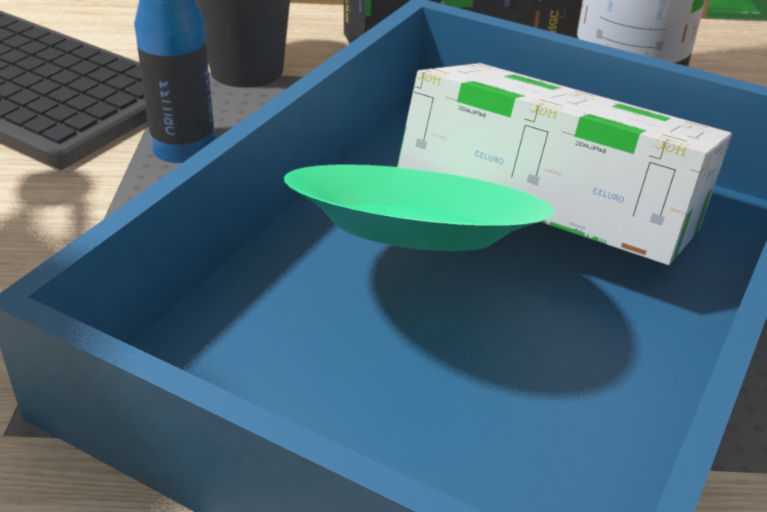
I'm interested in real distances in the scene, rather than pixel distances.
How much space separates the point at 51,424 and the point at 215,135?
283 mm

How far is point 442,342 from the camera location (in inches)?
19.89

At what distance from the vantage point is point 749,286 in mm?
437

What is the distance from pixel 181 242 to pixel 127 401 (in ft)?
0.43

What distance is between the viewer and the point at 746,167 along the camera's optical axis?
617mm

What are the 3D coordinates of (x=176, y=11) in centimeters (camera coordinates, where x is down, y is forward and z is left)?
(-15.1, 58.1, 12.8)

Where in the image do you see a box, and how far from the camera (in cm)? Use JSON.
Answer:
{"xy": [569, 154], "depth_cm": 52.0}

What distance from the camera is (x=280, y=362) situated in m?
0.49

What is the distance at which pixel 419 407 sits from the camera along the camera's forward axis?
46.8cm

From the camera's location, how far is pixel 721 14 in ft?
8.78

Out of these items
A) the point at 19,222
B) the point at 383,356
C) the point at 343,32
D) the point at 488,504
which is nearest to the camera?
the point at 488,504

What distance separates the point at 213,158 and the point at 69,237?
0.412ft

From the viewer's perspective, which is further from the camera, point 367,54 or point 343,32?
point 343,32

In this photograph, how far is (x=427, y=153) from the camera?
560 millimetres

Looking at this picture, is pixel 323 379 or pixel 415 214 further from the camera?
pixel 415 214

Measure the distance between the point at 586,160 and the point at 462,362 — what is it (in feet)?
0.43

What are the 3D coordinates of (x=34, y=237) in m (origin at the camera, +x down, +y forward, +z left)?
(-0.011, 0.573, 0.213)

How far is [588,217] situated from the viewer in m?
0.52
